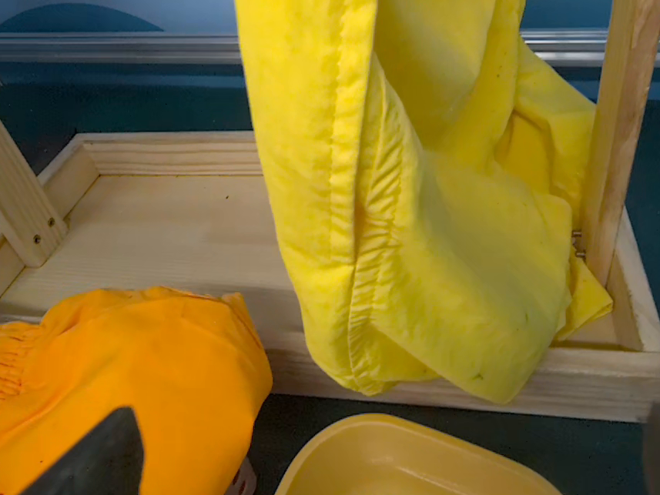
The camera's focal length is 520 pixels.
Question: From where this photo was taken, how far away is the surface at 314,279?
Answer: approx. 19.1 cm

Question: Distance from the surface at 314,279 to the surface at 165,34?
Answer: approx. 61.2 cm

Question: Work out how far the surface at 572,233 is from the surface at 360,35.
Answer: approx. 36.6 cm

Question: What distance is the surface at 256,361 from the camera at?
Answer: approx. 31.3 cm

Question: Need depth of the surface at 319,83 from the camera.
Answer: approx. 11.7 cm

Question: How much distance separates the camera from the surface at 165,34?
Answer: approx. 69.0 cm

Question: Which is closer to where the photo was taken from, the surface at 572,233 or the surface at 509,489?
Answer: the surface at 509,489

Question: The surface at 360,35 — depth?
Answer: approx. 11.0 cm

